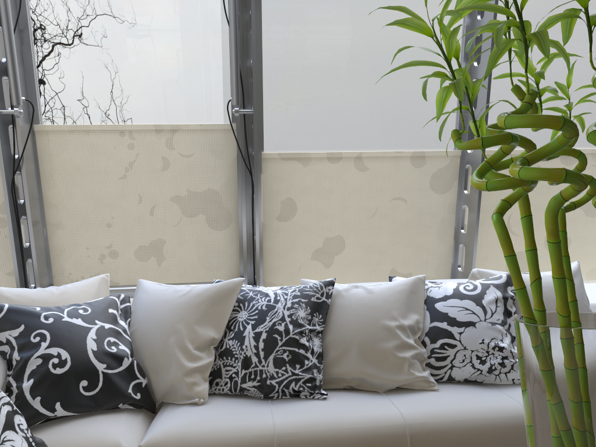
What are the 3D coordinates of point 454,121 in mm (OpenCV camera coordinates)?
(1133, -738, 3727)

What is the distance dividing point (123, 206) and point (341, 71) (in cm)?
176

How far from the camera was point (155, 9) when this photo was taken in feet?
10.9

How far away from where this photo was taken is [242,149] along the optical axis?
3.38 metres

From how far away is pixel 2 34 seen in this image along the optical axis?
3182 mm

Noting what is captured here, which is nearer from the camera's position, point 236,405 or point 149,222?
point 236,405

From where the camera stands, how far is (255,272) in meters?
3.74

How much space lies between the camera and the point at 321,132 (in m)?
3.63

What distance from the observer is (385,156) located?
3.66 m

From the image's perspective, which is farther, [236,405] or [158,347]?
[158,347]

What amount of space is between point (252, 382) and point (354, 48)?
241 centimetres

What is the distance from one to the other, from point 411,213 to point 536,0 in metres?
1.70

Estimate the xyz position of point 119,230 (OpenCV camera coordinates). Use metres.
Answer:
(-1.23, 0.05, 3.56)

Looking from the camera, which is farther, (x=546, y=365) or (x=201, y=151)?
(x=201, y=151)

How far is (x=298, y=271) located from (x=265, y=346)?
1.72 metres

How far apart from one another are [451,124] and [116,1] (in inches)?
95.0

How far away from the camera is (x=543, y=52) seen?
0.71 metres

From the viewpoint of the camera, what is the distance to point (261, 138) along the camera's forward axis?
3.56 meters

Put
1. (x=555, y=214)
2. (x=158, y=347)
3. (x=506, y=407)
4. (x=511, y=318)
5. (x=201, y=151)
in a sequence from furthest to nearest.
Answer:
(x=201, y=151), (x=511, y=318), (x=158, y=347), (x=506, y=407), (x=555, y=214)

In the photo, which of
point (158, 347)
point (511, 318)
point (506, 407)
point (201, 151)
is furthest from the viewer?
point (201, 151)

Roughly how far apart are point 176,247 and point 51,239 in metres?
0.83

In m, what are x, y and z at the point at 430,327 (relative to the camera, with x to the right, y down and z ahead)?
(0.58, 0.45, 2.25)

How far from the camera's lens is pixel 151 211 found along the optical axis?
11.7 ft
